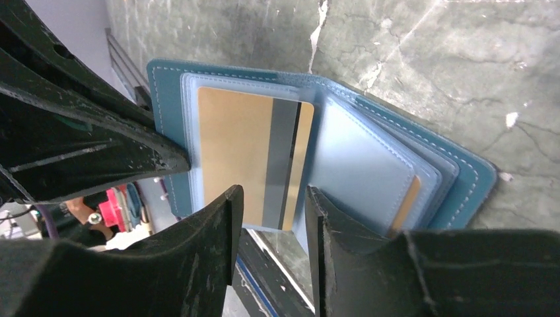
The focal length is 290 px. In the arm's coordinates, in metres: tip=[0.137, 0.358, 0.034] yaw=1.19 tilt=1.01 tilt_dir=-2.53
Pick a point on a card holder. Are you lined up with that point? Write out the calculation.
Card holder: at (378, 158)
Going straight down, the gripper lands at: (283, 189)
Error right in the image ≈ 0.050 m
Error up in the image ≈ 0.032 m
Image right, in the arm's axes = (cos(yaw), sin(yaw)) = (cos(1.19), sin(1.19)) = (0.372, 0.928)
Image up, in the arm's axes = (-sin(yaw), cos(yaw)) = (-0.928, 0.372)
Move = error right × image right + error up × image up = 0.050 × (0.372, 0.928) + 0.032 × (-0.928, 0.372) = (-0.011, 0.058) m
Goal = tip + move = (0.137, 0.358) + (-0.011, 0.058) = (0.126, 0.416) m
Length of the move = √((-0.011)² + 0.058²) = 0.059 m
Lined up (within 0.02 m)? 0.059 ≥ 0.02, so no
